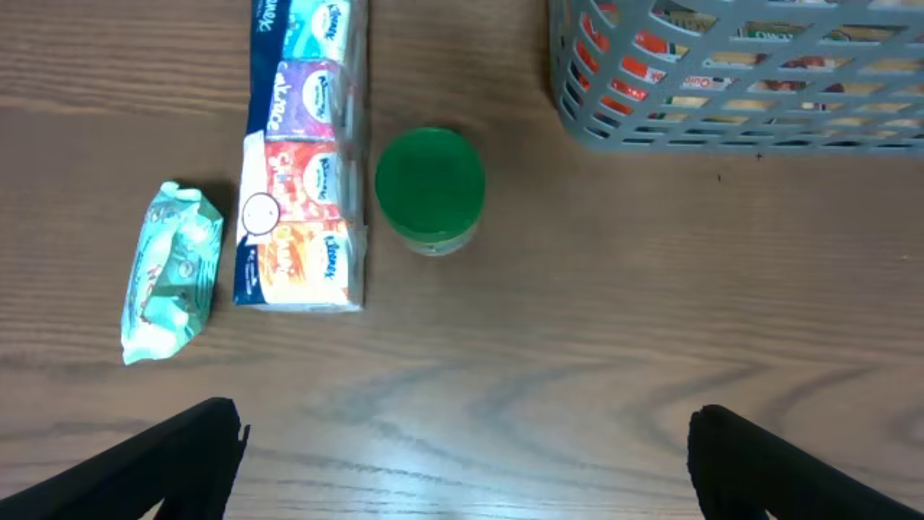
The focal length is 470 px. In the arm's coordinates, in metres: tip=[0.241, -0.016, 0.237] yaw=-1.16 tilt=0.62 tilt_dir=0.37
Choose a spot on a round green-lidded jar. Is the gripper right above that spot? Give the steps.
Round green-lidded jar: pixel (430, 188)
Where the gripper would land: (451, 364)
Offset right in the picture ≈ -0.014 m
Offset up in the picture ≈ 0.104 m
Picture right, in the arm's axes = (cos(yaw), sin(yaw)) = (cos(-1.16), sin(-1.16)) = (0.399, -0.917)
Picture up, in the arm's axes = (-sin(yaw), cos(yaw)) = (0.917, 0.399)
Move = offset right × picture right + offset up × picture up = -0.014 × (0.399, -0.917) + 0.104 × (0.917, 0.399) = (0.090, 0.054) m
Target = tip + move = (0.241, -0.016) + (0.090, 0.054) = (0.331, 0.038) m
Length of the move = √(0.090² + 0.054²) = 0.105 m
Lined up (within 0.02 m)? 0.105 ≥ 0.02, so no
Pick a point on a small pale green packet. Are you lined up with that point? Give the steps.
Small pale green packet: pixel (171, 272)
Where the gripper would land: (451, 364)
Offset right in the picture ≈ -0.186 m
Offset up in the picture ≈ 0.058 m
Picture right, in the arm's axes = (cos(yaw), sin(yaw)) = (cos(-1.16), sin(-1.16)) = (0.399, -0.917)
Picture up, in the arm's axes = (-sin(yaw), cos(yaw)) = (0.917, 0.399)
Move = offset right × picture right + offset up × picture up = -0.186 × (0.399, -0.917) + 0.058 × (0.917, 0.399) = (-0.021, 0.194) m
Target = tip + move = (0.241, -0.016) + (-0.021, 0.194) = (0.220, 0.178) m
Length of the move = √((-0.021)² + 0.194²) = 0.195 m
Lined up (within 0.02 m)? 0.195 ≥ 0.02, so no
